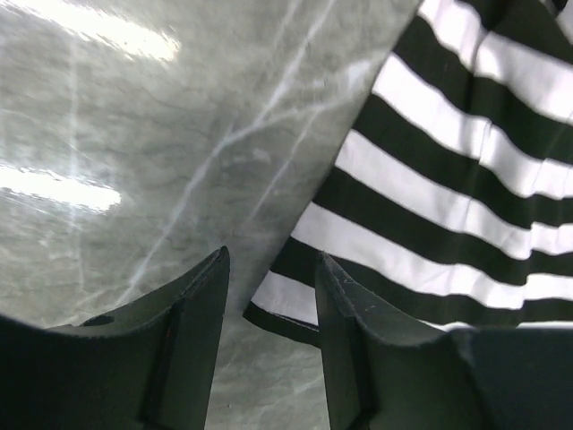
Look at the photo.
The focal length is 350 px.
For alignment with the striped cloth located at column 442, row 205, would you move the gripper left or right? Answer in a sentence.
With respect to the fingers, the striped cloth is located on the right.
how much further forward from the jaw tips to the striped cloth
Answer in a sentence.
Only counting the approach direction, the striped cloth is forward of the fingertip plane by 49 mm.
